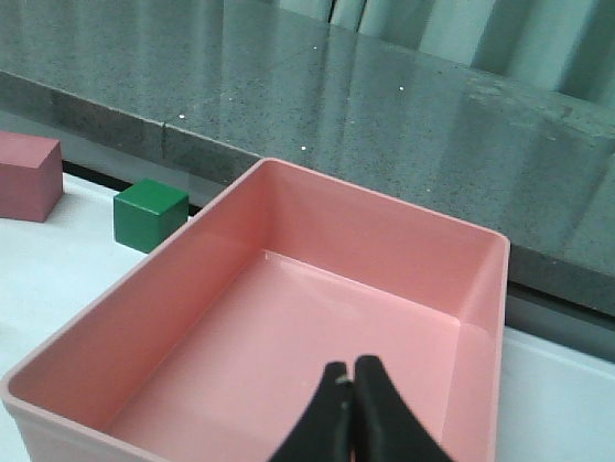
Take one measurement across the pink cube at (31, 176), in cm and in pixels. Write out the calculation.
Physical size ≈ 8.2 cm
Opposite edges: (31, 136), (31, 219)
Size in the image = 219 − 136 = 83 px
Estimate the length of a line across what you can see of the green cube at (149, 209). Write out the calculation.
Physical size ≈ 6.5 cm
Opposite edges: (137, 248), (158, 183)
Size in the image = √((158 − 137)² + (248 − 183)²) = 68 px
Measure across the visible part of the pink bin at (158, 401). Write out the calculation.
Physical size ≈ 30.2 cm
Opposite edges: (12, 371), (503, 307)
Size in the image = √((503 − 12)² + (371 − 307)²) = 495 px
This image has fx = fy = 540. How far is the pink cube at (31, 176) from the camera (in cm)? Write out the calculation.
Distance = focal length × physical size / size in the image = 540 × 8.2 / 83 = 53.3 cm
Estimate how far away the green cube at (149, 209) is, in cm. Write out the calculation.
Distance = focal length × physical size / size in the image = 540 × 6.5 / 68 = 51.6 cm
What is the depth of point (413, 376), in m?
0.445
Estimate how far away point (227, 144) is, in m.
0.517
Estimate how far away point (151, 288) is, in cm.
35.5
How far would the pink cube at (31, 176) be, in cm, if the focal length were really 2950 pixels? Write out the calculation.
Distance = focal length × physical size / size in the image = 2950 × 8.2 / 83 = 291.4 cm
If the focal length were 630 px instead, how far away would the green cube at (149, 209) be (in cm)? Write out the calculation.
Distance = focal length × physical size / size in the image = 630 × 6.5 / 68 = 60.2 cm
